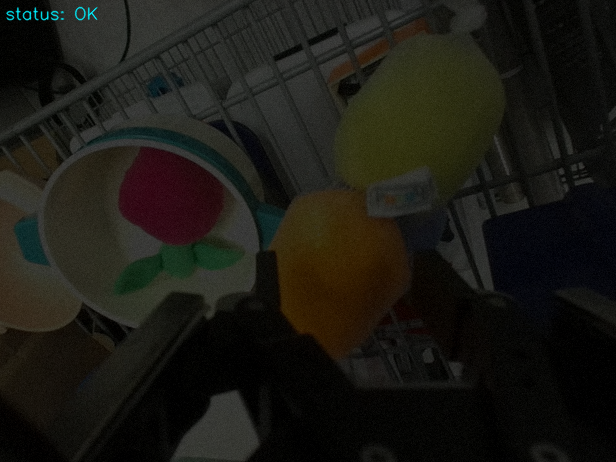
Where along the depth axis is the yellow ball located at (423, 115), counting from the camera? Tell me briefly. 17.2cm, roughly.
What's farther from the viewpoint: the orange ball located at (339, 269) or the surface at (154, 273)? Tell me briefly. The more distant is the surface at (154, 273).
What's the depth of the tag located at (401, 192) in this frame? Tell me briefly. 16.9cm, roughly.
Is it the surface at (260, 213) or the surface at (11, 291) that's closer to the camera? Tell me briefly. The nearer one is the surface at (260, 213).
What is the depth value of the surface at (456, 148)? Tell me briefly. Approximately 17.5cm.
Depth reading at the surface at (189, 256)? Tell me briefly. The camera is 30.7cm from the surface at (189, 256).
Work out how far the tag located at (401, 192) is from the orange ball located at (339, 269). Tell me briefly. approx 3.5cm
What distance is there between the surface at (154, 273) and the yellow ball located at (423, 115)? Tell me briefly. roughly 20.8cm
